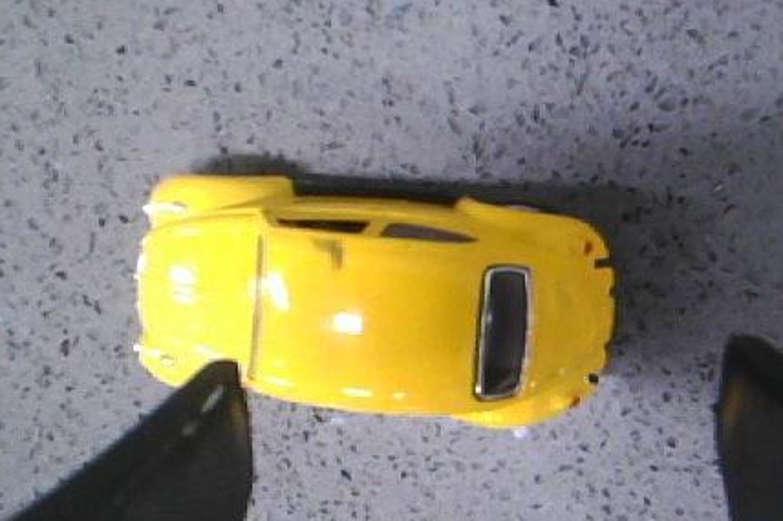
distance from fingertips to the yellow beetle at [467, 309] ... 0.057m
